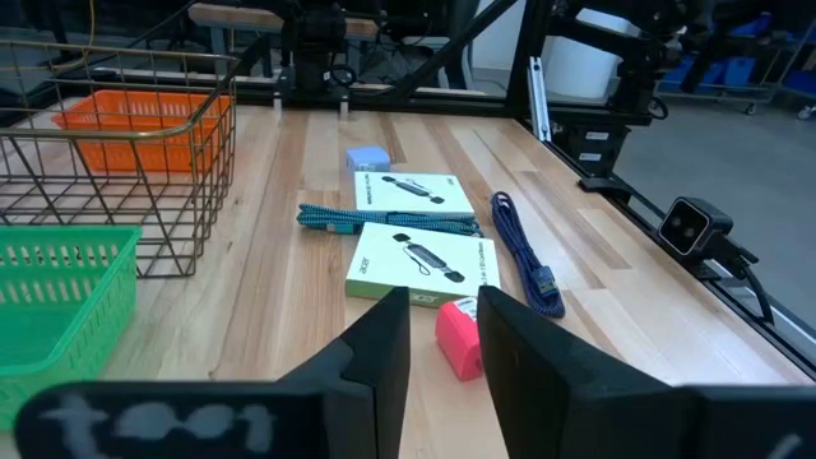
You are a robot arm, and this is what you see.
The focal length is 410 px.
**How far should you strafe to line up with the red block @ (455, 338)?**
right by 1.7 cm

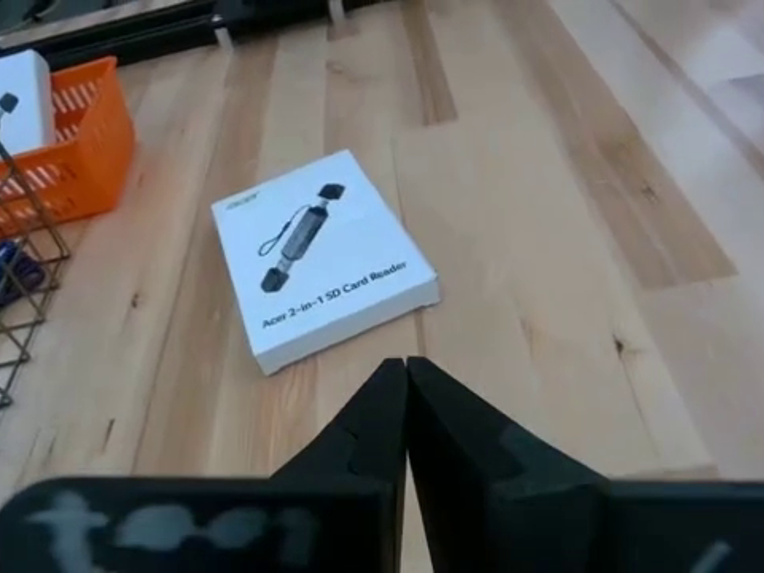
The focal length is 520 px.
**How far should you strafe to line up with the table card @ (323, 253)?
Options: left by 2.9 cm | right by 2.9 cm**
left by 2.9 cm

